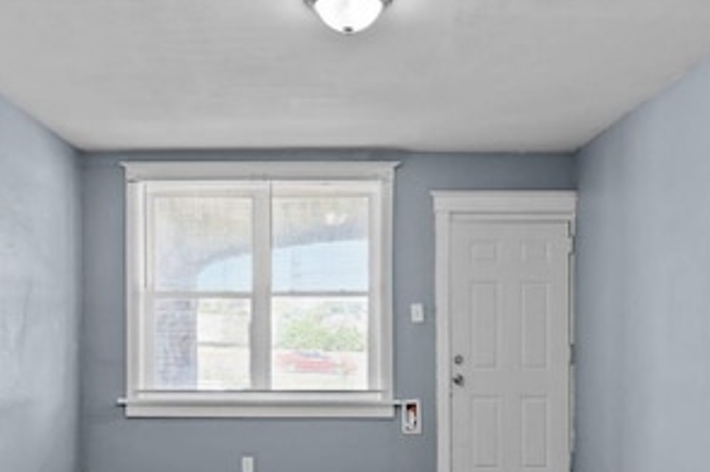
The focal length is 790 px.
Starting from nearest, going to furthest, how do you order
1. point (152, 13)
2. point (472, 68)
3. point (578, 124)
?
point (152, 13)
point (472, 68)
point (578, 124)

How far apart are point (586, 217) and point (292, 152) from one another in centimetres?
205

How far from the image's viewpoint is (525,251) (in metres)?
5.64

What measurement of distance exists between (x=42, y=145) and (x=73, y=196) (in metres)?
0.60

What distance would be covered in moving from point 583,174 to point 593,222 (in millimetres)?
387

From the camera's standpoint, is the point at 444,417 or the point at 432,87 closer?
the point at 432,87

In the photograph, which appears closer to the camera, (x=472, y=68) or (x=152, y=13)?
(x=152, y=13)

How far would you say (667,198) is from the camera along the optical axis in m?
4.19

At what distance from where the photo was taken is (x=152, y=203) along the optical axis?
562 centimetres

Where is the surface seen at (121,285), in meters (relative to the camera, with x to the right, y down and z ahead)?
(-1.64, 0.35, 5.48)

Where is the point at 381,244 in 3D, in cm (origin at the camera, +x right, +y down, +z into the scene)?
(18, 7, 558)

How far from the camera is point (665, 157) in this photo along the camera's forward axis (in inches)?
166

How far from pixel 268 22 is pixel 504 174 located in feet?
9.17

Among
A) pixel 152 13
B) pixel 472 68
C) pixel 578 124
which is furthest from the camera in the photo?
pixel 578 124

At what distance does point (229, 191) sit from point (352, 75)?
188 cm

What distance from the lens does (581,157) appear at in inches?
221

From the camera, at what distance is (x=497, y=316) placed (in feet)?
18.3

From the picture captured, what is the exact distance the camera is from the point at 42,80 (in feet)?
13.1

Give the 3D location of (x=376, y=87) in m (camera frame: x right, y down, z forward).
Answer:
(0.11, -0.75, 4.21)

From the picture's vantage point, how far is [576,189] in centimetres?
567

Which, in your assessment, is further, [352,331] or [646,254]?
[352,331]

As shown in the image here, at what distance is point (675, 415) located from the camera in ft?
12.9

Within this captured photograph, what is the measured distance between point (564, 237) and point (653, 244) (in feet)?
4.28
